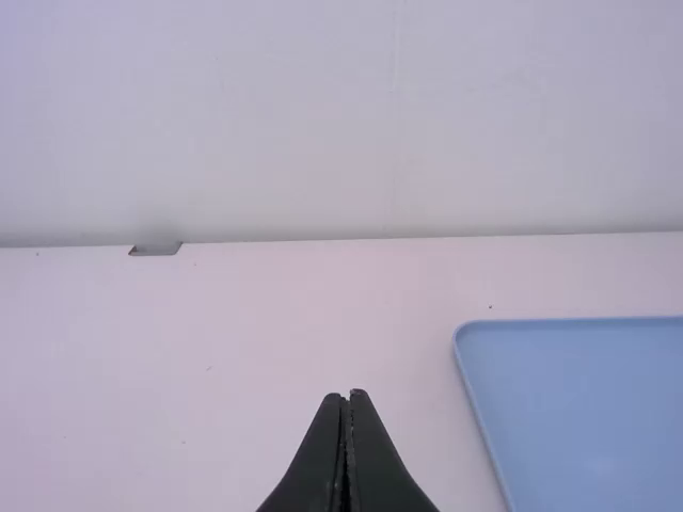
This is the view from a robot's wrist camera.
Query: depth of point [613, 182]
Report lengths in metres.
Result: Roughly 0.575m
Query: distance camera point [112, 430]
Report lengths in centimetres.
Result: Roughly 31.9cm
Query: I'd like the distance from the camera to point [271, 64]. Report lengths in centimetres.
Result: Roughly 48.7cm
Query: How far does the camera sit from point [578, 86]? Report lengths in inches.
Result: Roughly 20.0in
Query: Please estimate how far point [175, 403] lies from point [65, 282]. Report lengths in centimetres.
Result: Roughly 26.4cm
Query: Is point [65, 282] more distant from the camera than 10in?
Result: Yes
